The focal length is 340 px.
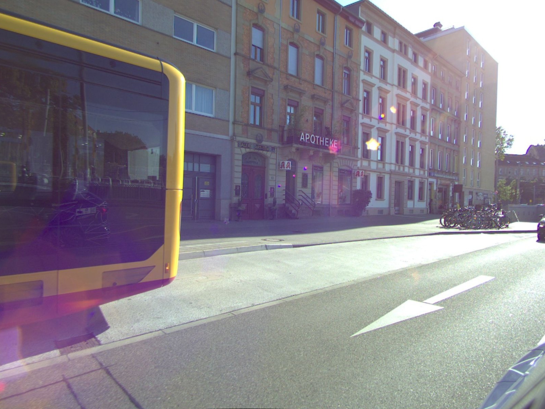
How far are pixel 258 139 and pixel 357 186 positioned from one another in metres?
11.5

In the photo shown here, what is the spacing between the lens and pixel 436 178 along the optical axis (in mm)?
39394

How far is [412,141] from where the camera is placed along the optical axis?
35.0 metres

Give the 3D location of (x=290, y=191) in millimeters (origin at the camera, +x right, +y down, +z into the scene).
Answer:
(1171, -844, 23313)

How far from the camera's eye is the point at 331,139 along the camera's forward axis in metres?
23.6

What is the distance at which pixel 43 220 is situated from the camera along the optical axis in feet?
10.8

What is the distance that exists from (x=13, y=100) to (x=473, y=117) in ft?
175

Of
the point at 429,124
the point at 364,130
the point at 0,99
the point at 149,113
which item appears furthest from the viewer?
the point at 429,124

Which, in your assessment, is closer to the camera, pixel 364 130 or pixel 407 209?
pixel 364 130

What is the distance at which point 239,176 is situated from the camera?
75.7 feet

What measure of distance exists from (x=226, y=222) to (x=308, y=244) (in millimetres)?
7477

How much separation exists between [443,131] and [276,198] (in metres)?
28.6

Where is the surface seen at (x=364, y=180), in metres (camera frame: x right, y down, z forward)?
(7.71, -1.92, 29.24)

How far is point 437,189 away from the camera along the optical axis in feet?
130

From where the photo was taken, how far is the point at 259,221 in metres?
18.5

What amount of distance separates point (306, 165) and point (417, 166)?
56.7 feet

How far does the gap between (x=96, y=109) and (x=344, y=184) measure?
2539 cm

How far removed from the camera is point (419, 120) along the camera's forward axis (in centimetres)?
3581

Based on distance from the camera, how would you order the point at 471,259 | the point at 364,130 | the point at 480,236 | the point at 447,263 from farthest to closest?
the point at 364,130 > the point at 480,236 > the point at 471,259 > the point at 447,263

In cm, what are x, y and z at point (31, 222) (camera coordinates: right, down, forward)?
(-240, 17, 321)

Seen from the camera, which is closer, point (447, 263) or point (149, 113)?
point (149, 113)

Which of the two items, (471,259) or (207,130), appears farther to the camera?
(207,130)

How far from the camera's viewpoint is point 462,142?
146 ft
